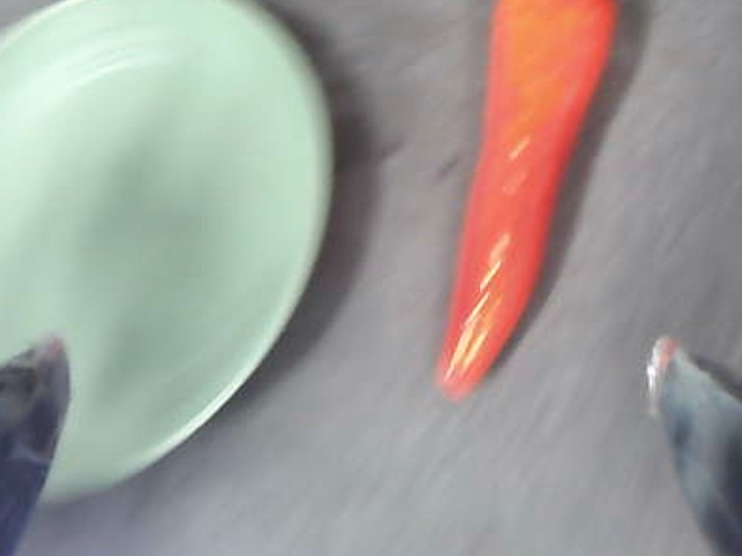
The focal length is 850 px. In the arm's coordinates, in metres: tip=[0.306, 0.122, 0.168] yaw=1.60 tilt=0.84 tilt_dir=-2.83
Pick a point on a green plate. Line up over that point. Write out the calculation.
Green plate: at (112, 187)
Going straight down, the gripper lands at: (507, 476)
Gap right in the image ≈ -0.157 m
Gap up in the image ≈ 0.118 m
Image right, in the arm's axes = (cos(yaw), sin(yaw)) = (cos(1.60), sin(1.60)) = (-0.029, 1.000)
Image up, in the arm's axes = (-sin(yaw), cos(yaw)) = (-1.000, -0.029)
Move = gap right · image right + gap up · image up = -0.157 · (-0.029, 1.000) + 0.118 · (-1.000, -0.029) = (-0.113, -0.160) m
Target = tip + move = (0.306, 0.122) + (-0.113, -0.160) = (0.193, -0.038) m
Distance to move = √((-0.113)² + (-0.160)²) = 0.196 m
Lined up before moving (within 0.02 m)? 0.196 ≥ 0.02, so no
